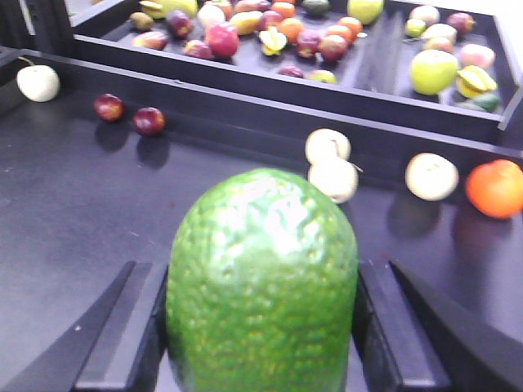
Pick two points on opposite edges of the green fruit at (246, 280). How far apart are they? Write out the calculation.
True size ~ 5.1 cm
Edge pixels: (168, 280), (355, 280)
Size in the image = 355 - 168 = 187 px
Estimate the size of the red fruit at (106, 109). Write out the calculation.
True size ~ 5.8 cm
Edge pixels: (102, 119), (114, 95)
Size in the image = sqrt((114 - 102)**2 + (119 - 95)**2) = 27 px
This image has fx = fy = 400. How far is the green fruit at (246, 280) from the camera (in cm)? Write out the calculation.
Depth = focal length * true size / size in the image = 400 * 5.1 / 187 = 10.9 cm
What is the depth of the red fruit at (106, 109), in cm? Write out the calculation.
Depth = focal length * true size / size in the image = 400 * 5.8 / 27 = 85.9 cm
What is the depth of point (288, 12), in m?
1.346
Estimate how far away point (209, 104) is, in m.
0.901
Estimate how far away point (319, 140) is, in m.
0.772
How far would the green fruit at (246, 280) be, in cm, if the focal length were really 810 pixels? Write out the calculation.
Depth = focal length * true size / size in the image = 810 * 5.1 / 187 = 22.1 cm
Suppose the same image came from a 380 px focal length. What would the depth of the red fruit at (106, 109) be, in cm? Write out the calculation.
Depth = focal length * true size / size in the image = 380 * 5.8 / 27 = 81.6 cm
